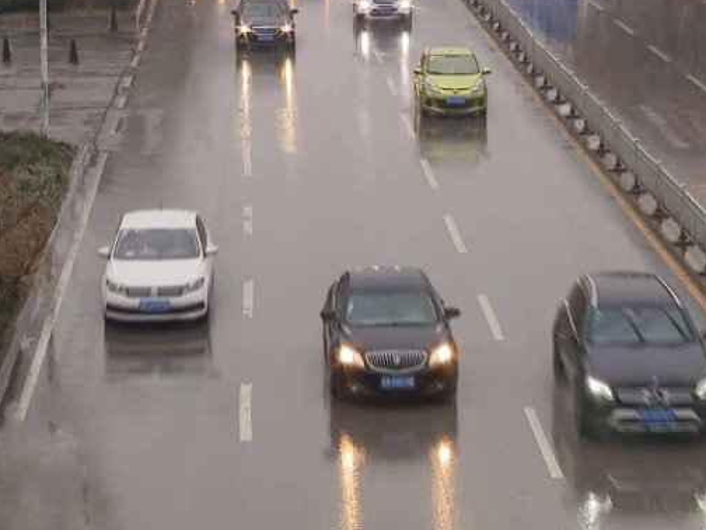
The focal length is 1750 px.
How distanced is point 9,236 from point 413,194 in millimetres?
9233

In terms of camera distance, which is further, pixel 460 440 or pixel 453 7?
pixel 453 7

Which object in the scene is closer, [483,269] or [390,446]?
[390,446]

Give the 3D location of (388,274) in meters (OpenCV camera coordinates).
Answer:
(0.50, 0.13, 24.56)

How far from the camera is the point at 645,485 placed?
20.4 meters

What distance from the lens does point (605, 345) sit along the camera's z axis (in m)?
22.2

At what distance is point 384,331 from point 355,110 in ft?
67.9

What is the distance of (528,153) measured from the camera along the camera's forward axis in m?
38.7

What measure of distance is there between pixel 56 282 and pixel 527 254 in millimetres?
8131

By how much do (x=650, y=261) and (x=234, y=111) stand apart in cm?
1580

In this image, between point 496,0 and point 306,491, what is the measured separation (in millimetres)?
36236

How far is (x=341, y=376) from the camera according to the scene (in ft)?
75.5

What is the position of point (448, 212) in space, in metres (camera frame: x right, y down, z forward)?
(1.84, -1.01, 33.60)

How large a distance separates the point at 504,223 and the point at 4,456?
13536 mm

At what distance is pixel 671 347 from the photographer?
22060 millimetres

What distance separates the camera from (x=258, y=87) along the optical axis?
46273mm

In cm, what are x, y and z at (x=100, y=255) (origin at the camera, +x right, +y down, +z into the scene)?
(-424, -15, 2940)

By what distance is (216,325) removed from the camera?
26959 millimetres

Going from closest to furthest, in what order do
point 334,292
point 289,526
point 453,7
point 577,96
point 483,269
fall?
point 289,526 → point 334,292 → point 483,269 → point 577,96 → point 453,7

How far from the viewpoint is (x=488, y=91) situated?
147 ft

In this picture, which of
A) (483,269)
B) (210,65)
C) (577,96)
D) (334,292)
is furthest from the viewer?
(210,65)

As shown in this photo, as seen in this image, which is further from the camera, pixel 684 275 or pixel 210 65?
pixel 210 65

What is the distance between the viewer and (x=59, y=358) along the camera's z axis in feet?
83.9
